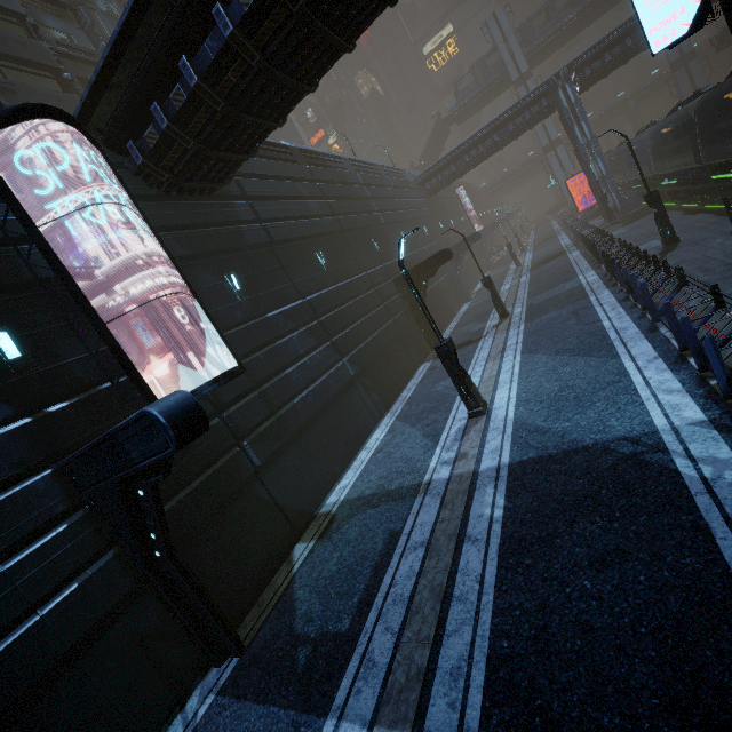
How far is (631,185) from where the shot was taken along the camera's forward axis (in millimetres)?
30797

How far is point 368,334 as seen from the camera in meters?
17.0

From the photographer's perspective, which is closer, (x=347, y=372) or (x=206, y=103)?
(x=206, y=103)

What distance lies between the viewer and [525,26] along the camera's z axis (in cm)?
4566

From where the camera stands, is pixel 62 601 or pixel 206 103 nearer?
pixel 62 601

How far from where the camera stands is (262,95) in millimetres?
8852

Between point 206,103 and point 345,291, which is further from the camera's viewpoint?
point 345,291

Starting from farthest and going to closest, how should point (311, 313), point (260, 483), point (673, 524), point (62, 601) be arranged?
point (311, 313), point (260, 483), point (62, 601), point (673, 524)

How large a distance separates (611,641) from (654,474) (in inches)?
113

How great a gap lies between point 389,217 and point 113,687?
25139 mm

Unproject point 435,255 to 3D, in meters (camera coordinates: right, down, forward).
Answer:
(3.79, -6.05, 20.05)

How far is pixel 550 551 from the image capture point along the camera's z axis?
221 inches

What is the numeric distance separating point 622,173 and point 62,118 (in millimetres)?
45495

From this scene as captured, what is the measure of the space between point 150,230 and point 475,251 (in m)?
42.0

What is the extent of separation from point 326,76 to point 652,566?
92485 millimetres

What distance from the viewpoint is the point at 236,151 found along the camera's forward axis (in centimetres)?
1053

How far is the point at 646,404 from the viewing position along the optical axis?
7.49 meters

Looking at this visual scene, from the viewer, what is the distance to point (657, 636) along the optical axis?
398cm

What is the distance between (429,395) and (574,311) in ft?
22.4

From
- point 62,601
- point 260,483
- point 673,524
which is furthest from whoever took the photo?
point 260,483

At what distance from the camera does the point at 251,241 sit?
12.9 meters

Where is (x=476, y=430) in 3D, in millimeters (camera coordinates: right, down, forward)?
(3093, 1811, 10258)

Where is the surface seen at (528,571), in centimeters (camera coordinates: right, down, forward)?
(245, 309, 550)
